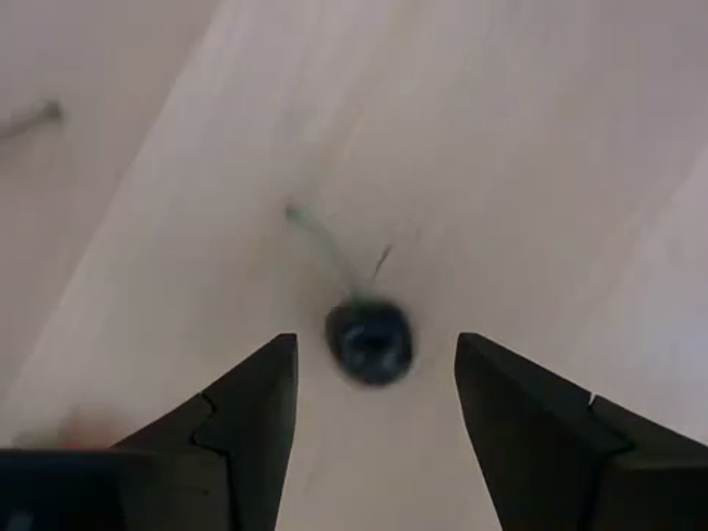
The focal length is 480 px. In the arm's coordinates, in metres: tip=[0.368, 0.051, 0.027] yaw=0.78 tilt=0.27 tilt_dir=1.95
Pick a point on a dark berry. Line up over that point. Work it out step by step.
Dark berry: pixel (369, 338)
Spot straight below the gripper: (351, 332)
Error right in the image ≈ 0.006 m
Error up in the image ≈ -0.001 m
Image right, in the arm's axes = (cos(yaw), sin(yaw)) = (cos(0.78), sin(0.78)) = (0.711, 0.703)
Image up, in the arm's axes = (-sin(yaw), cos(yaw)) = (-0.703, 0.711)
Move = error right × image right + error up × image up = 0.006 × (0.711, 0.703) + (-0.001) × (-0.703, 0.711) = (0.005, 0.004) m
Goal = tip + move = (0.368, 0.051) + (0.005, 0.004) = (0.373, 0.055) m
Length of the move = √(0.005² + 0.004²) = 0.006 m
Lined up before moving (within 0.02 m)? 0.006 < 0.02, so yes
